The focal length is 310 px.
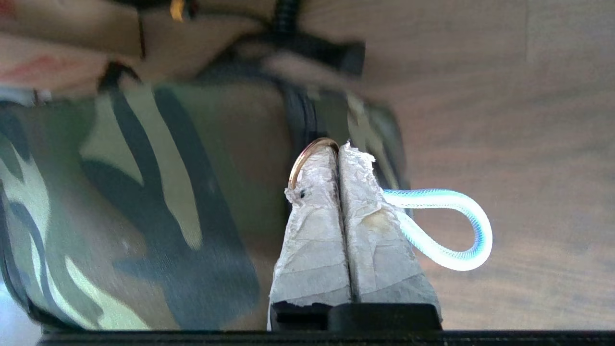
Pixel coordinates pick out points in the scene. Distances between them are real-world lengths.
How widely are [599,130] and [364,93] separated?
0.17m

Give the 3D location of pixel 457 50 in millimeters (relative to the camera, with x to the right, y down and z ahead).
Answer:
(121, -102, 249)

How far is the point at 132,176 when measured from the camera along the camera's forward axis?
0.579 ft

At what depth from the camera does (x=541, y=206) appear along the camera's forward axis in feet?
0.76

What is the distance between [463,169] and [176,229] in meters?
0.22

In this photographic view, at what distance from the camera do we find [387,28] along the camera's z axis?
10.83 inches

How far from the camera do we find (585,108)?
21.2 cm

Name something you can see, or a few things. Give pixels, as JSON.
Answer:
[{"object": "brass zipper ring", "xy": [307, 153]}]

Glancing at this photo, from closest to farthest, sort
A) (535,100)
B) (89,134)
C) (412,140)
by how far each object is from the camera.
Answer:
(89,134)
(535,100)
(412,140)

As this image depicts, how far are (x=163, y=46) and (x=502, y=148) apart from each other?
16.90 inches

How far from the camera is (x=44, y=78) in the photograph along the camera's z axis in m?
0.51

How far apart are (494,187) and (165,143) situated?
0.24 meters

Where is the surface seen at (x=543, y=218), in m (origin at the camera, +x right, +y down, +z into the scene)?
(0.176, 0.032, 0.230)

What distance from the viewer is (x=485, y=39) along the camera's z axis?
0.24m

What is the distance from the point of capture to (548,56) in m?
0.22

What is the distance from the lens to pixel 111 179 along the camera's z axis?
0.18 metres

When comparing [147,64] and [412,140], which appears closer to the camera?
[412,140]

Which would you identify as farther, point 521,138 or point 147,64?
point 147,64
